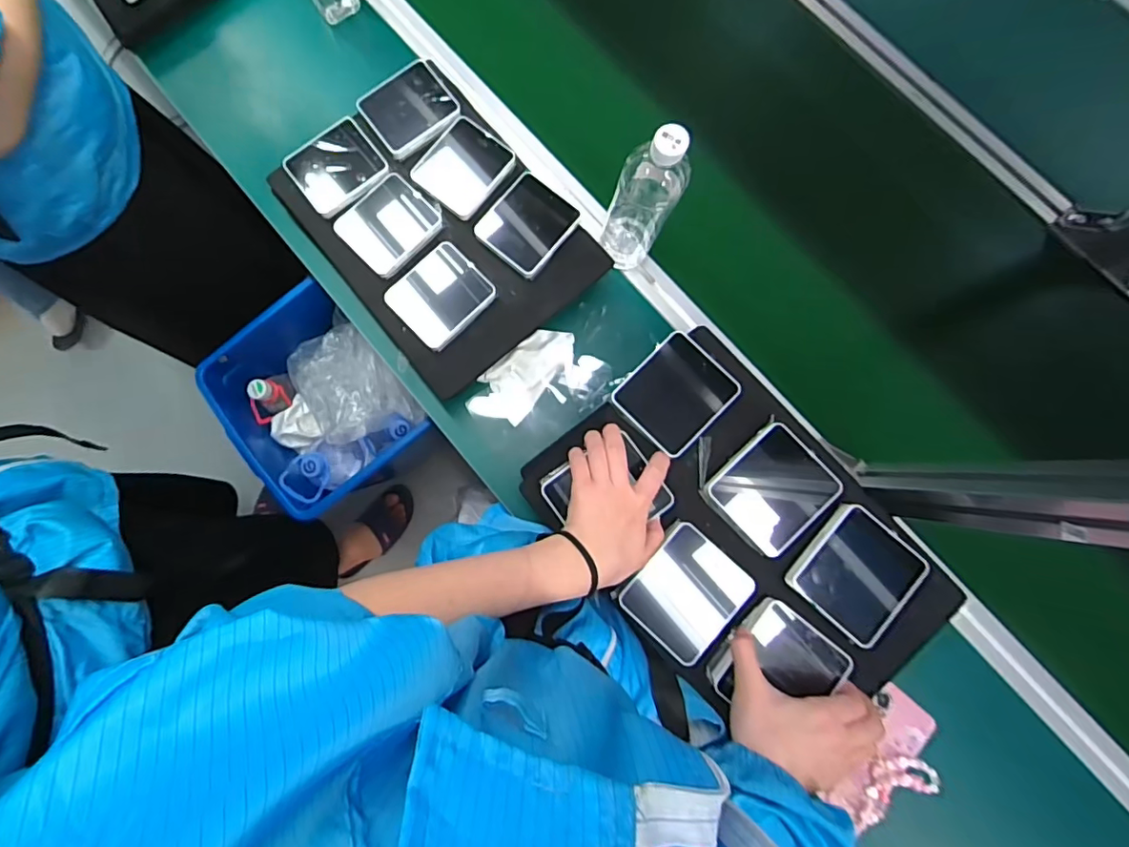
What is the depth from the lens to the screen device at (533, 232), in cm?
59.9
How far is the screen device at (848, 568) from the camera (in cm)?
47.1
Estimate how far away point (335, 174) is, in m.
0.612
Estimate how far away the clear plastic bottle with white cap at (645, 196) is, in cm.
57.1
